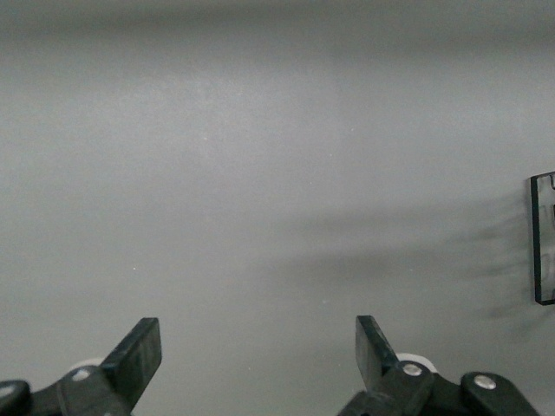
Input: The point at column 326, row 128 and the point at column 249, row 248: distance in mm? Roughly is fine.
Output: About 230 mm apart.
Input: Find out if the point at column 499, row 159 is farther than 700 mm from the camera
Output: no
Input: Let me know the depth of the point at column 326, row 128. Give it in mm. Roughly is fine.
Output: I'd estimate 528 mm.
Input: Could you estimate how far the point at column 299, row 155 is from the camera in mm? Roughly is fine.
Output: I'd estimate 535 mm.
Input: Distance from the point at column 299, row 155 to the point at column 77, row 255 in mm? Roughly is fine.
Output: Looks like 404 mm.
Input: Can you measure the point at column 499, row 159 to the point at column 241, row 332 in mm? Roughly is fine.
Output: Around 517 mm.
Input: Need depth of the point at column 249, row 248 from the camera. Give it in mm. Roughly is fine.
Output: I'd estimate 559 mm.
